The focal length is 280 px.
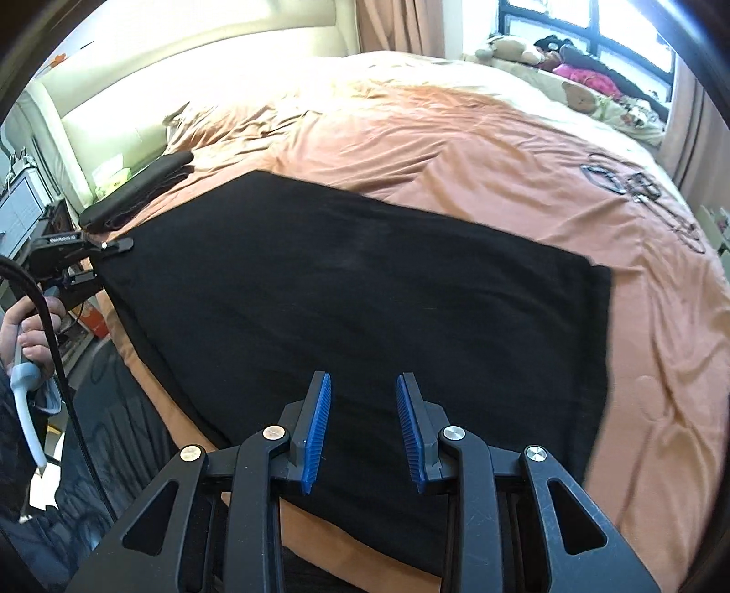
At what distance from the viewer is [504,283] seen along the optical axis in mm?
231

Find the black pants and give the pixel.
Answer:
(356,292)

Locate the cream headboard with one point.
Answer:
[137, 105]

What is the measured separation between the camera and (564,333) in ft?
0.648

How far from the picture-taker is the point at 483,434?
159 mm

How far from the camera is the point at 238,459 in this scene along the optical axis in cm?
6.5

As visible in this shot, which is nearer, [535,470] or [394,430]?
[535,470]

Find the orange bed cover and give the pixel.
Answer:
(456, 137)

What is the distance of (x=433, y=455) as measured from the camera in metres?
0.071

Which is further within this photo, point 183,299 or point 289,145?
point 289,145

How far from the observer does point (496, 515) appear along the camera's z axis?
0.151 ft

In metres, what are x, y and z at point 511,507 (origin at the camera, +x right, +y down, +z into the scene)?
(0.041, 0.054, 0.058)

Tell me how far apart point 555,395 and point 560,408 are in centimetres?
1.1

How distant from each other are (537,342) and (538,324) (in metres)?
0.017

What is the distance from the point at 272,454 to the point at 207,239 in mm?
338

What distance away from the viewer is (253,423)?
0.179 meters

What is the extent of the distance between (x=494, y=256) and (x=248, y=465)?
25.7 centimetres

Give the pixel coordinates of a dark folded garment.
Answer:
(137, 192)

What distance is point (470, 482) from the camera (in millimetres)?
57

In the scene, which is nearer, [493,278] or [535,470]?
[535,470]

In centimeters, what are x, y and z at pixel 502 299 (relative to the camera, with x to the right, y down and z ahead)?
(11.6, -0.9, 22.1)
